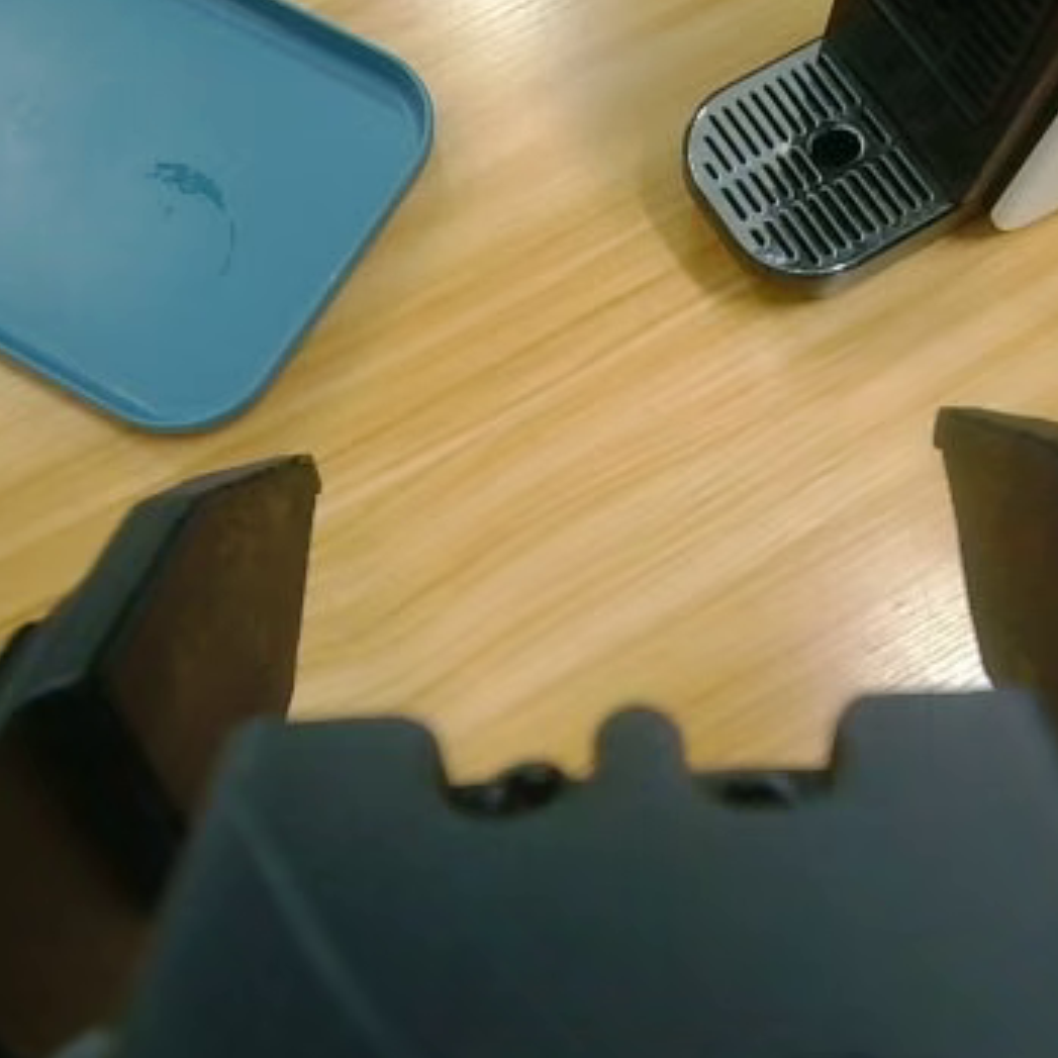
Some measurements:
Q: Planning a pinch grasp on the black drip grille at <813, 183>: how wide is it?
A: Roughly 6.9 cm
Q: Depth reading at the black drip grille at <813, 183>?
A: Roughly 31.9 cm
